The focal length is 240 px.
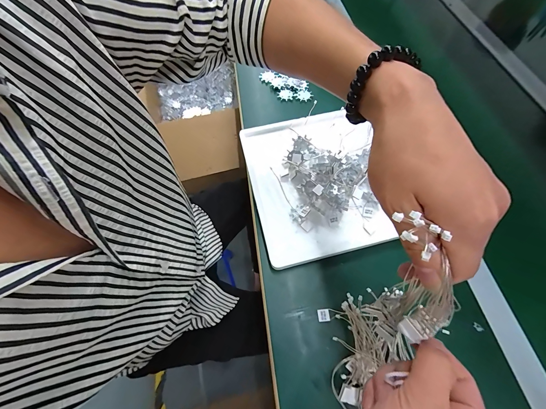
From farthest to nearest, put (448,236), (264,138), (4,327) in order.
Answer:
(264,138) → (4,327) → (448,236)

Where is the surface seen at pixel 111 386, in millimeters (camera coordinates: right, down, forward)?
(-587, 663, 881)

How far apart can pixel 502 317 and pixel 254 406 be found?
0.804m

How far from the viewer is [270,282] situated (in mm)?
368

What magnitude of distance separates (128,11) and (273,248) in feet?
1.005

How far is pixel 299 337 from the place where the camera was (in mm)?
333

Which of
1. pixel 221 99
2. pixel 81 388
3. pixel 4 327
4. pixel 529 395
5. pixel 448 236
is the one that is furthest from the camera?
pixel 221 99

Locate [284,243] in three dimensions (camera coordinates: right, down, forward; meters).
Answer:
(0.018, 0.060, 0.371)

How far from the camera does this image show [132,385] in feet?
2.979

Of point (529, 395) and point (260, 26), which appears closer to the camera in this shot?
point (260, 26)

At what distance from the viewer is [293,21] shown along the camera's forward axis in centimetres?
22.4

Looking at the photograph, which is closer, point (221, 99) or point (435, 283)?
point (435, 283)

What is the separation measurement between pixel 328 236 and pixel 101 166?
30.0 cm

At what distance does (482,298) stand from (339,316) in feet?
0.694

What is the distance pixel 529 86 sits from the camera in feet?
1.829

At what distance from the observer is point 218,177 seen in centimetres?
81.3

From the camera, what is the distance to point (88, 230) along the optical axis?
0.194 metres

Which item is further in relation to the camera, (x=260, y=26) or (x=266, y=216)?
(x=266, y=216)

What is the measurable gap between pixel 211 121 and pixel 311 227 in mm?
608

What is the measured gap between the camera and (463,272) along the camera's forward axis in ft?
0.506

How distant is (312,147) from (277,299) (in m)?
0.266

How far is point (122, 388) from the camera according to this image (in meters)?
0.888

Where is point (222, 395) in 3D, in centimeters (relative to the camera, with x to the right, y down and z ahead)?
(-17.9, 68.0, 86.1)
